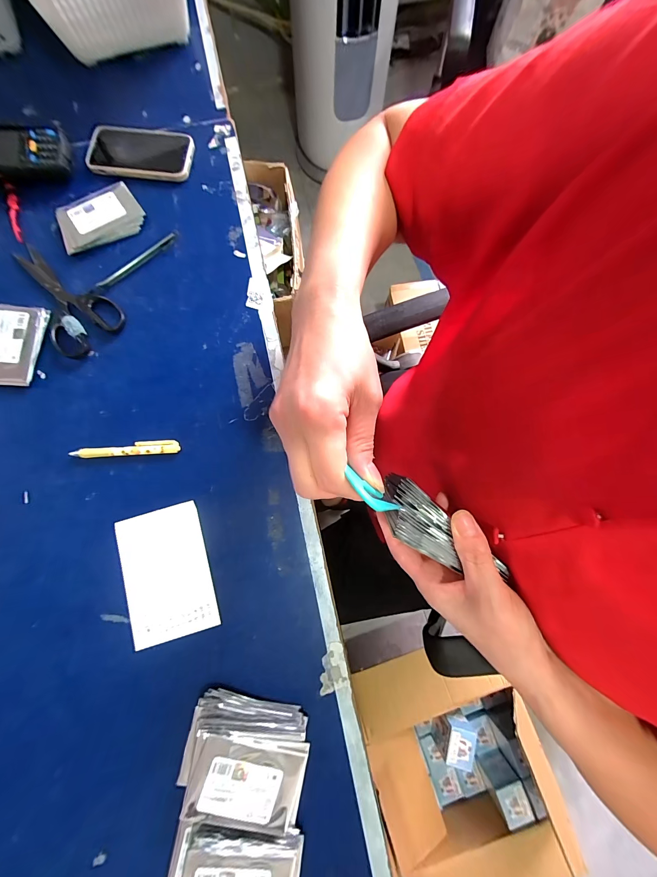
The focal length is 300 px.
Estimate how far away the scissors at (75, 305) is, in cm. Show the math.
Edge pixels: (32, 249), (81, 359)
Actual size across the view ≈ 16.3 cm
Apparent size = √((81 - 32)² + (359 - 249)²) = 120 px
Distance from the camera = focal length × actual size / apparent size = 300 × 16.3 / 120 = 40.8 cm
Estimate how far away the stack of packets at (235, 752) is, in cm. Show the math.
Edge pixels: (257, 698), (231, 827)
Actual size across the view ≈ 13.0 cm
Apparent size = √((257 - 231)² + (827 - 698)²) = 132 px
Distance from the camera = focal length × actual size / apparent size = 300 × 13.0 / 132 = 29.5 cm
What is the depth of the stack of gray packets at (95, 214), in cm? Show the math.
Edge pixels: (60, 232), (140, 204)
Actual size across the view ≈ 12.1 cm
Apparent size = √((140 - 60)² + (232 - 204)²) = 85 px
Distance from the camera = focal length × actual size / apparent size = 300 × 12.1 / 85 = 42.7 cm
